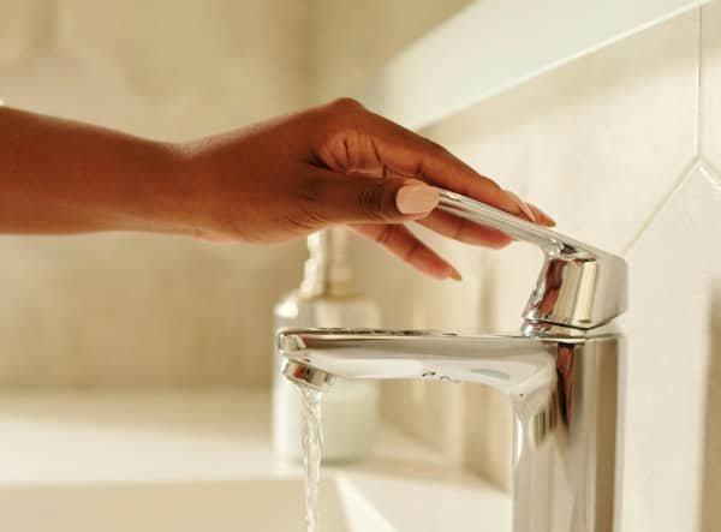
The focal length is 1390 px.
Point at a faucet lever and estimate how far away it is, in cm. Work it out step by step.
Position in the image: (562, 269)
Endpoints: (440, 190), (618, 315)
Apparent size = √((618 − 440)² + (315 − 190)²) = 218 px
Actual size ≈ 9.7 cm
Distance = focal length × actual size / apparent size = 1390 × 9.7 / 218 = 61.8 cm
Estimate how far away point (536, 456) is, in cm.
63.7
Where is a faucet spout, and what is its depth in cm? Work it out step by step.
Position in the image: (417, 358)
Endpoints: (280, 351), (554, 363)
Apparent size = √((554 − 280)² + (363 − 351)²) = 274 px
Actual size ≈ 12.1 cm
Distance = focal length × actual size / apparent size = 1390 × 12.1 / 274 = 61.4 cm
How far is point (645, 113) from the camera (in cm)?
70.8
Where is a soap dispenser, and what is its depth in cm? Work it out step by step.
Position in the image: (314, 312)
Endpoints: (326, 459), (328, 231)
Apparent size = √((328 − 326)² + (459 − 231)²) = 228 px
Actual size ≈ 16.4 cm
Distance = focal length × actual size / apparent size = 1390 × 16.4 / 228 = 100.0 cm
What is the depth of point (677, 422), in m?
0.678
